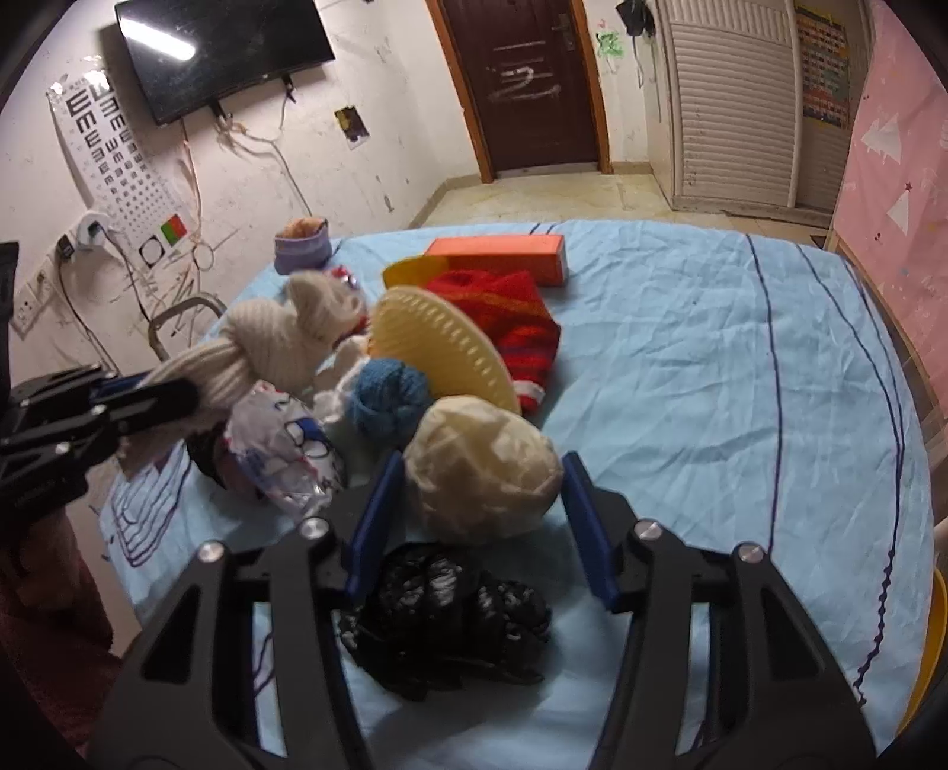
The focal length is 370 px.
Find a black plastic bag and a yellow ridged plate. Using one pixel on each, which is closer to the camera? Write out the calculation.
Black plastic bag: pixel (436, 621), depth ≈ 8.0 cm
Yellow ridged plate: pixel (419, 330), depth ≈ 12.2 cm
Depths: 8.0 < 12.2
Closer: black plastic bag
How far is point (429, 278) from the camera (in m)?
0.21
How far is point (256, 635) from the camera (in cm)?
10.9
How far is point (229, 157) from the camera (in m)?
0.82
